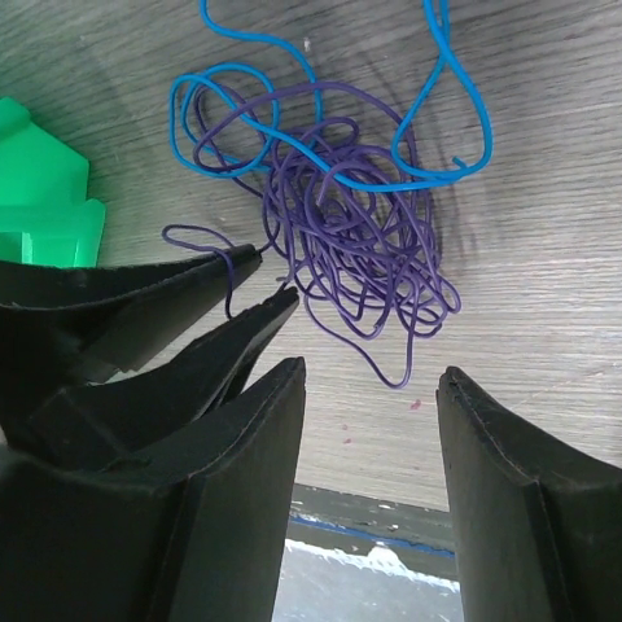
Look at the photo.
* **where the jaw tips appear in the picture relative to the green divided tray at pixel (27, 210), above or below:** Below.
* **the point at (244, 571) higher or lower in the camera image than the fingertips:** Lower.
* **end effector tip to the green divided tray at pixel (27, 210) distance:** 5.8 inches.
